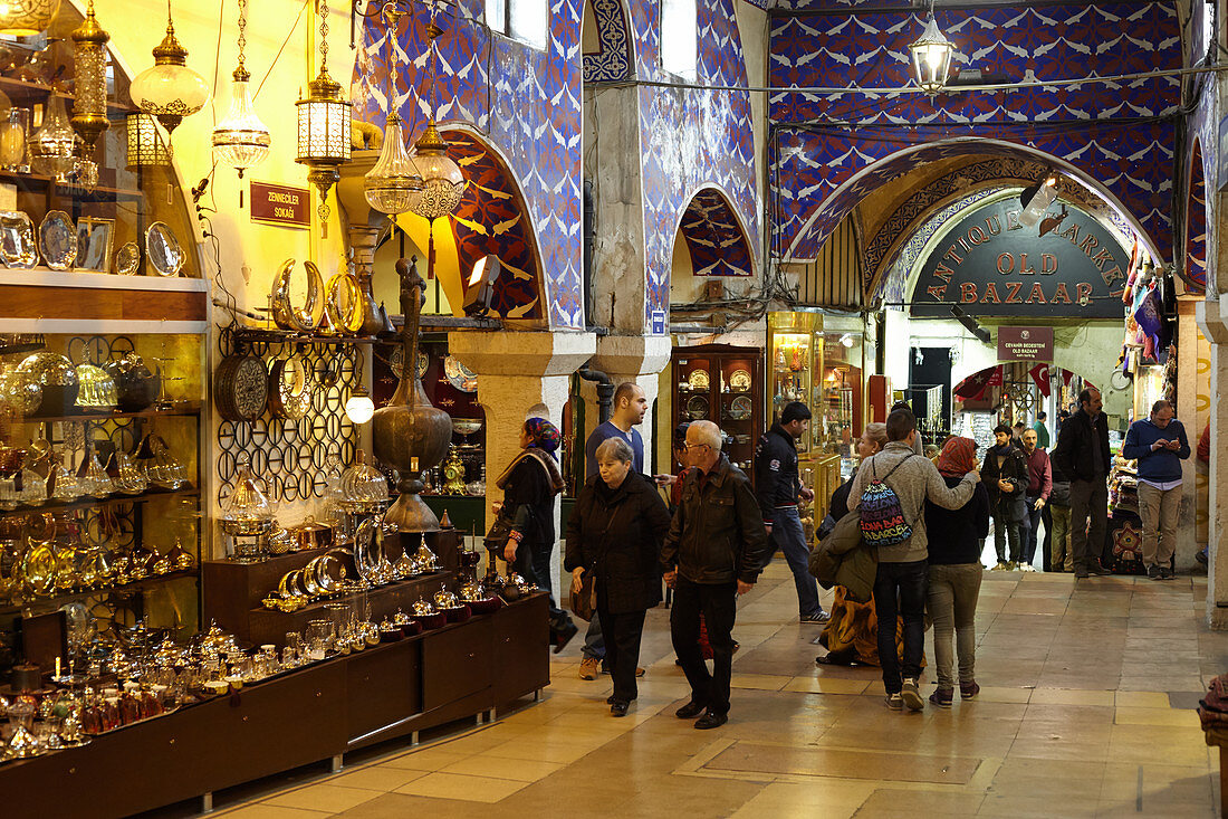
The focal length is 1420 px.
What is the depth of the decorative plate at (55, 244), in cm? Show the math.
Endpoints: (58, 209), (58, 270)
Physical size ≈ 24.6 cm
Apparent size = 270 - 209 = 61 px
Distance from the camera = focal length * physical size / apparent size = 1420 * 24.6 / 61 = 572.7 cm
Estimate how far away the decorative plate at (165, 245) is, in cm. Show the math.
Endpoints: (148, 225), (177, 275)
Physical size ≈ 25.5 cm
Apparent size = sqrt((177 - 148)^2 + (275 - 225)^2) = 58 px
Distance from the camera = focal length * physical size / apparent size = 1420 * 25.5 / 58 = 624.3 cm
